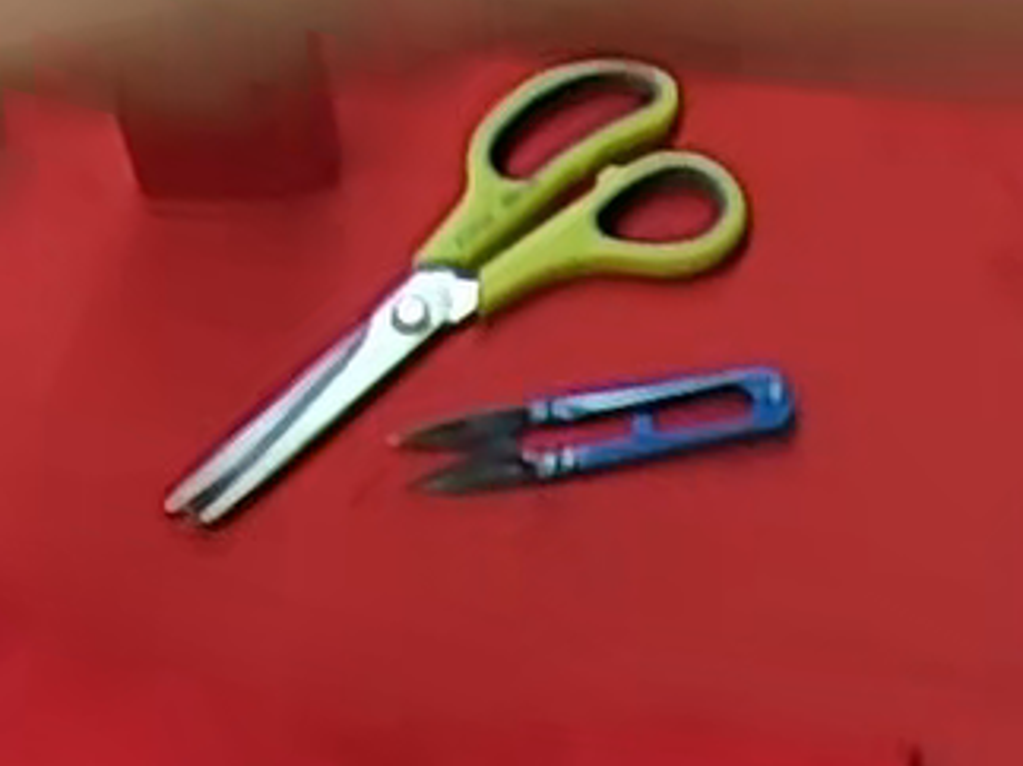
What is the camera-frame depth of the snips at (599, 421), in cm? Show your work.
Edge pixels: (421, 476), (797, 403)
Real size parallel to the image plane ≈ 10.1 cm
Apparent size = √((797 − 421)² + (476 − 403)²) = 383 px
Focal length ≈ 2310 px
Depth = focal length × real size / apparent size = 2310 × 10.1 / 383 = 60.9 cm
